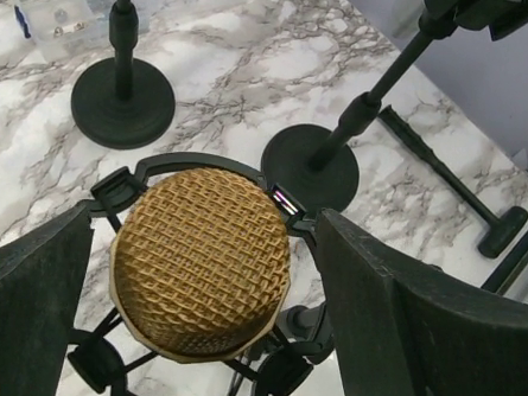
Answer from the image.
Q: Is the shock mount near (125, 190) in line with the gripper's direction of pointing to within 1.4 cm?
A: no
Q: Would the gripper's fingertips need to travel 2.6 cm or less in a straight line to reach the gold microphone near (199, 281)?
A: no
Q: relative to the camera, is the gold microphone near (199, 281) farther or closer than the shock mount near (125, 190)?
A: closer
